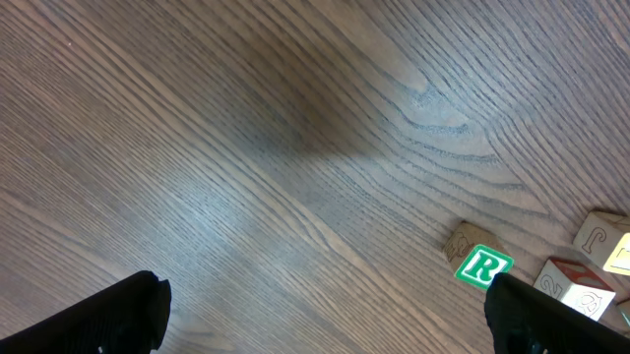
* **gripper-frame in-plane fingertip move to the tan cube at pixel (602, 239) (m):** right: 0.192 and down: 0.057
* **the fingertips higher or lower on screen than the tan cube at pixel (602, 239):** lower
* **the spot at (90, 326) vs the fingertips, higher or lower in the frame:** lower
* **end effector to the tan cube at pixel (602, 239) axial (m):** 0.101
